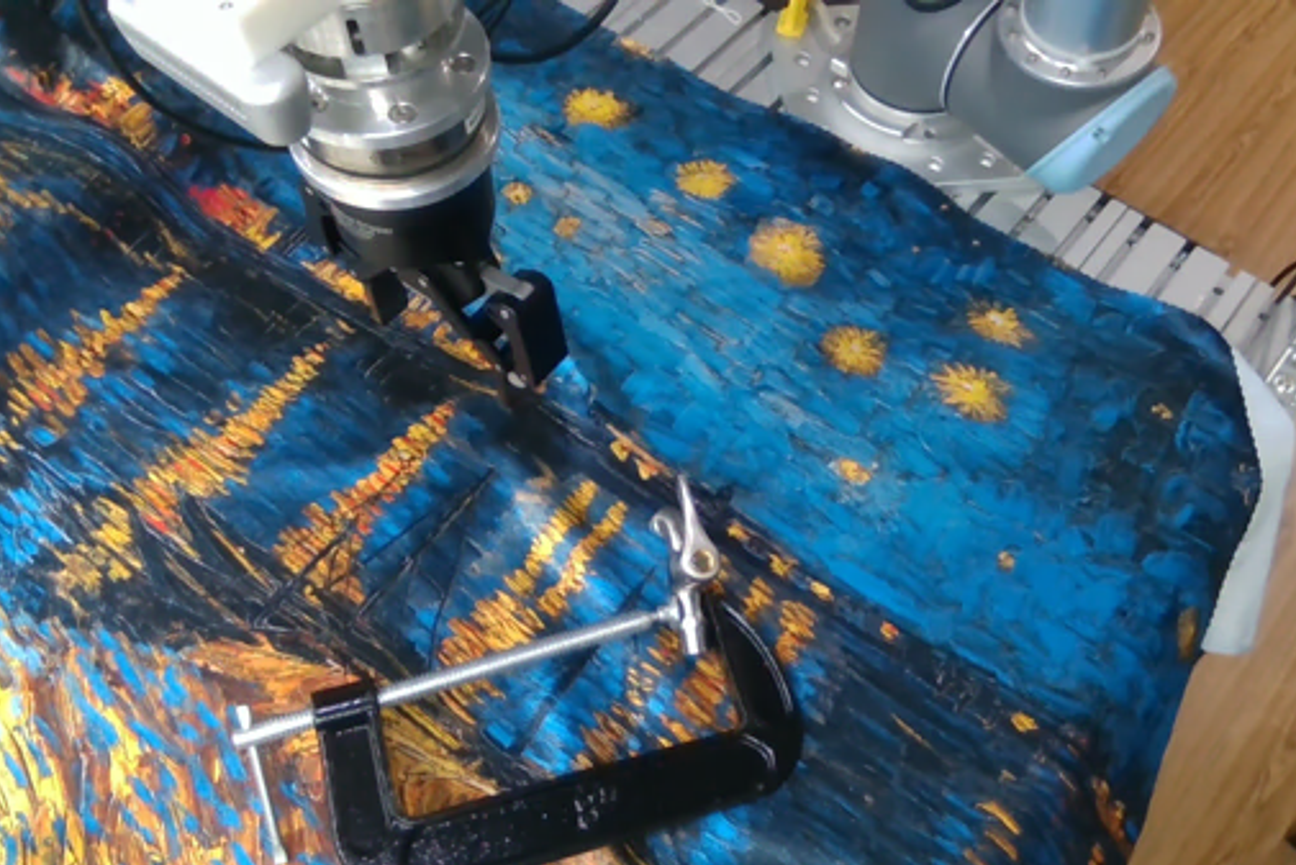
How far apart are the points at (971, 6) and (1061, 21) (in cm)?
11.5
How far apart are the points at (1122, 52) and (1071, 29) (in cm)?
4.3
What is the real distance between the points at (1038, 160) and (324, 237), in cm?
54.3
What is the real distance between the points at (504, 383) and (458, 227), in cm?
10.6
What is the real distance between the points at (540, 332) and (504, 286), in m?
0.030
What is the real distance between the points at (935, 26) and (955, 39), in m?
0.021
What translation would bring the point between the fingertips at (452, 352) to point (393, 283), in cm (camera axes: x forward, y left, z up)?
-0.4, 3.1, 3.7
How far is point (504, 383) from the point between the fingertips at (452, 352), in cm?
5.7
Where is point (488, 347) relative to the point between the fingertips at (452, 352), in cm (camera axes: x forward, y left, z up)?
-6.7, -3.0, -0.4
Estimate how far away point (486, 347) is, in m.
0.582
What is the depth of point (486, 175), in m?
0.524
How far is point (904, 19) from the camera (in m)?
0.919
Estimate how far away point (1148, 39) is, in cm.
81.4
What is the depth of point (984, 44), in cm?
88.8
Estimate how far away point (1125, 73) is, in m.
0.823
